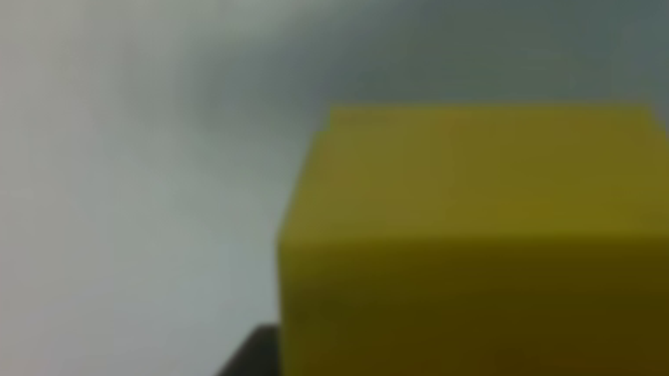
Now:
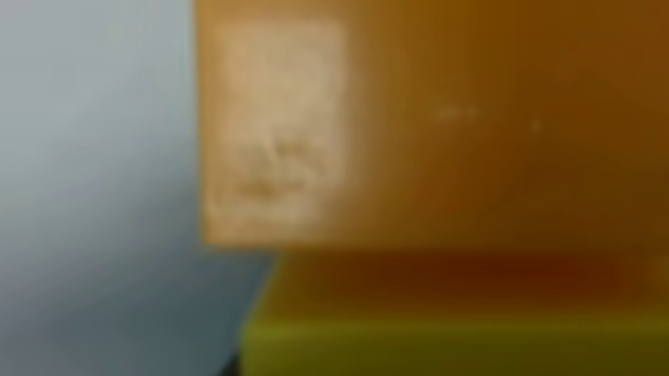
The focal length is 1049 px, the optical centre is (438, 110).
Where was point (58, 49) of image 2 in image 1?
out of view
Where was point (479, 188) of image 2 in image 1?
out of view
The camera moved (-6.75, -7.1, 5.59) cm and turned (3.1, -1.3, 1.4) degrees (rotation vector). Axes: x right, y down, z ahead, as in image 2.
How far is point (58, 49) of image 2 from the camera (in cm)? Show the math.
In image 1: out of view, so can't triangulate
Depth ~ 11.8 cm
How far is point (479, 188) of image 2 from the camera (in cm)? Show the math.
In image 1: out of view, so can't triangulate
Depth ~ 8.7 cm
